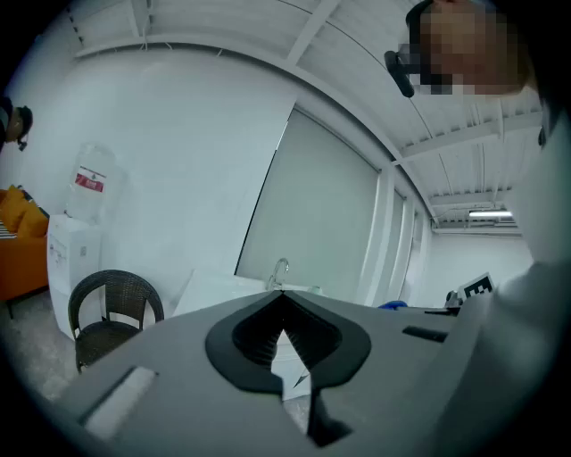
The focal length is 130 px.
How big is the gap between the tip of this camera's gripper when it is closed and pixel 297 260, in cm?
115.5

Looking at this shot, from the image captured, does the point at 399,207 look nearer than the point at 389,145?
No

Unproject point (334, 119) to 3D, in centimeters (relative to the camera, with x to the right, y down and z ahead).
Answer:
(58.2, -130.4, 131.4)

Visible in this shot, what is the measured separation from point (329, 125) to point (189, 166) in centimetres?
163.5

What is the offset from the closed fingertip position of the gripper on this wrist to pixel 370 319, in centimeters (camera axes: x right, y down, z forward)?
(4.0, -0.1, -5.0)

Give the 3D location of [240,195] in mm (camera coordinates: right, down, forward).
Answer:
(-311, -215, 884)

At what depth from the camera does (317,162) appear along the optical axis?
4.414 feet

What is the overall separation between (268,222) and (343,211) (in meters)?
0.91

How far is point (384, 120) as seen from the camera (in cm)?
123.1

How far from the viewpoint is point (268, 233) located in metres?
1.12

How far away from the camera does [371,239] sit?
1777 millimetres

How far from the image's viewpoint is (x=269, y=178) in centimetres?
113.8

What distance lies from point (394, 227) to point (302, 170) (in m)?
2.17

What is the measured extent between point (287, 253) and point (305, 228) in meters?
0.29

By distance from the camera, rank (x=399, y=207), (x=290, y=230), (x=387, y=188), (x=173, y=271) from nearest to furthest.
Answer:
(x=173, y=271) → (x=290, y=230) → (x=387, y=188) → (x=399, y=207)

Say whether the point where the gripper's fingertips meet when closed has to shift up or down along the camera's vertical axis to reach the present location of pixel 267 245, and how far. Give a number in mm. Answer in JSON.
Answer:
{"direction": "down", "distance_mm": 97}

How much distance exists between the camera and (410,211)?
2.25 meters

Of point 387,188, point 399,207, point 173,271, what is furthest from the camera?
point 399,207

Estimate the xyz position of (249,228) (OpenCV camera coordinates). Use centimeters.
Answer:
(-29.4, 1.4, 106.5)

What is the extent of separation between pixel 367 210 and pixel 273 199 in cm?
135.7

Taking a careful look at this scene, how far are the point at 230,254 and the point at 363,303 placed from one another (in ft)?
5.87

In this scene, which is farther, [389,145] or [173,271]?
[389,145]

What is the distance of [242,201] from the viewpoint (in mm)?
890

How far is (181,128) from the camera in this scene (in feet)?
2.25

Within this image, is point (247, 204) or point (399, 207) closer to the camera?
point (247, 204)

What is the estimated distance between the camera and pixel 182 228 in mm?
735

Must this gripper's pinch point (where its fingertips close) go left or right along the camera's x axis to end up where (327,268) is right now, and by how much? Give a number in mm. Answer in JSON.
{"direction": "right", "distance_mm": 447}
